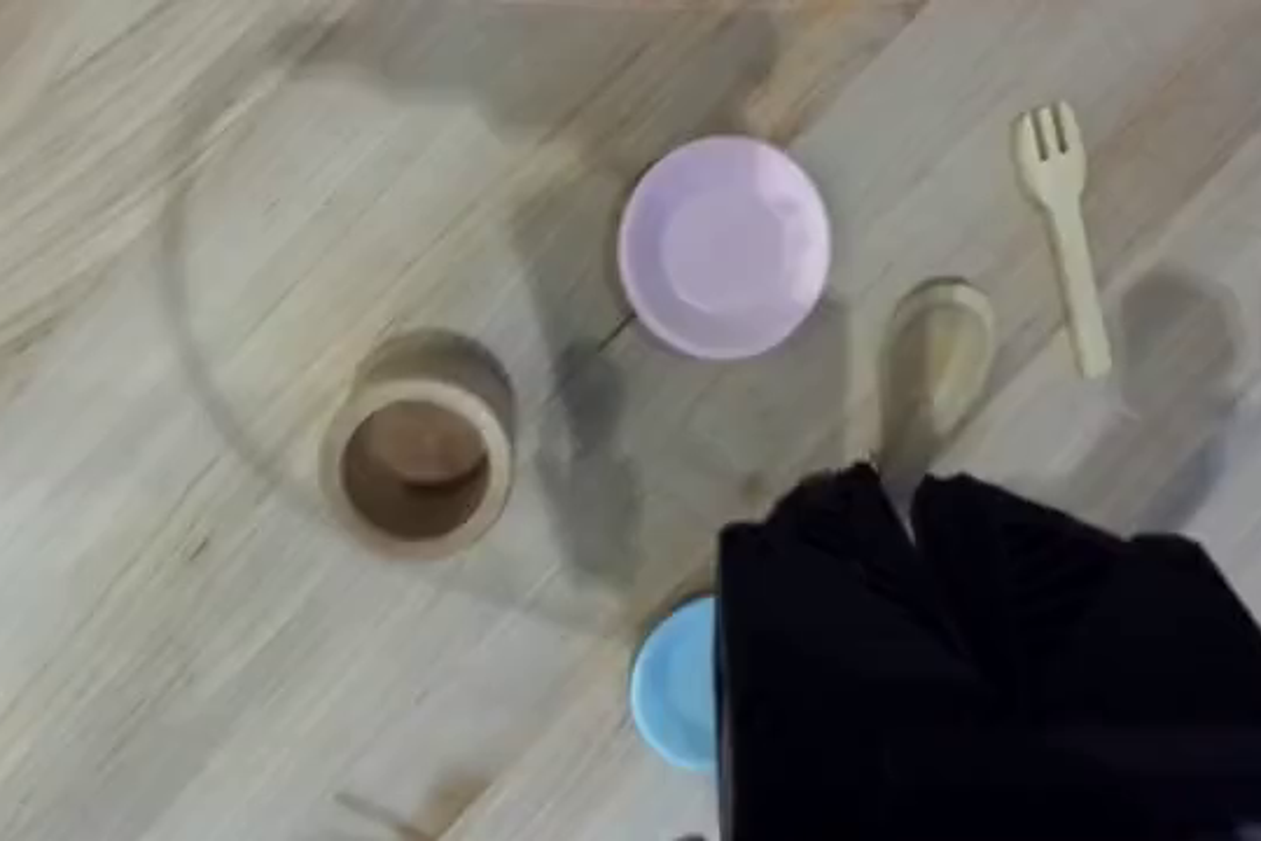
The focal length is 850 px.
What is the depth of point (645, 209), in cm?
30.5
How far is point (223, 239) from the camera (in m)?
0.289
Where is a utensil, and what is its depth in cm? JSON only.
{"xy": [1049, 138], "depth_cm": 33.4}
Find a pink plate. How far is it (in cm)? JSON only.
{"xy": [722, 246], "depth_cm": 31.8}
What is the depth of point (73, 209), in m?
0.279
